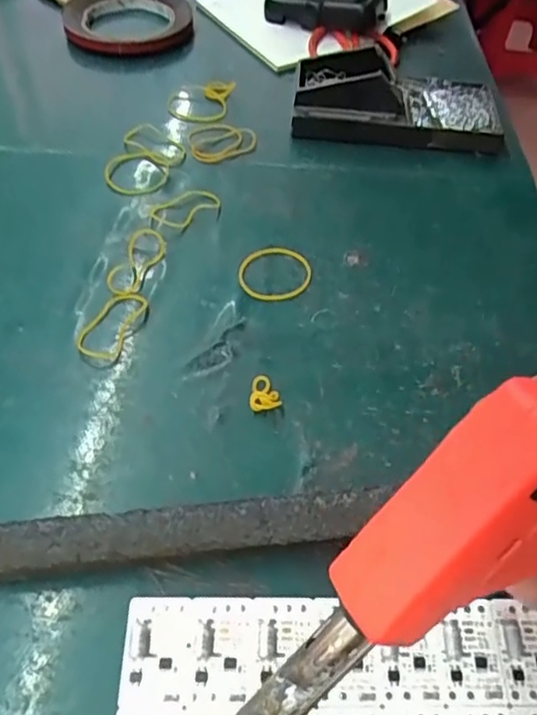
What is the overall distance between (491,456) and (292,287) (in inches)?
9.01

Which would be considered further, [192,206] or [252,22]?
[252,22]

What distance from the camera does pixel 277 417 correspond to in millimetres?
317

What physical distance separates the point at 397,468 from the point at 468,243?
18.2 centimetres

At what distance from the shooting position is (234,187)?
429 mm

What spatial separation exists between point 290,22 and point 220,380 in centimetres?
41.9

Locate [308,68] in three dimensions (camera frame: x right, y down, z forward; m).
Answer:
(0.033, -0.238, 0.501)

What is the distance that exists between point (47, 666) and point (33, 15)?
2.071 feet

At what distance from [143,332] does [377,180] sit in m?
0.215

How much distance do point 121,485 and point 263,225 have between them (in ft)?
0.647

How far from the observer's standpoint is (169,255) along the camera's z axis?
0.390 meters

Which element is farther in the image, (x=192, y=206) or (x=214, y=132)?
(x=214, y=132)

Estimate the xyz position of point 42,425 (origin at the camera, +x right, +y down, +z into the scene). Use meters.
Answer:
(-0.115, 0.035, 0.312)

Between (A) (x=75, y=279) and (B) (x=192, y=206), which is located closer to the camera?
(A) (x=75, y=279)

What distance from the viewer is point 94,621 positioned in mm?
256

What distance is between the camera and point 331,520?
0.267m

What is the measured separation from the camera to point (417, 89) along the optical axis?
0.500 meters

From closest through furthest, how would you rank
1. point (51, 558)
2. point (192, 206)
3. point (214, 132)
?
point (51, 558), point (192, 206), point (214, 132)

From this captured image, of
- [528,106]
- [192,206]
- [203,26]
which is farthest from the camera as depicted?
[528,106]

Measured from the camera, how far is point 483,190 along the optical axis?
437 millimetres

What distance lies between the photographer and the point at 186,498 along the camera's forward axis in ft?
0.954

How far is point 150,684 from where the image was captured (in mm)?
241

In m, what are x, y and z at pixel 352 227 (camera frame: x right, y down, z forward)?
(0.057, -0.088, 0.410)
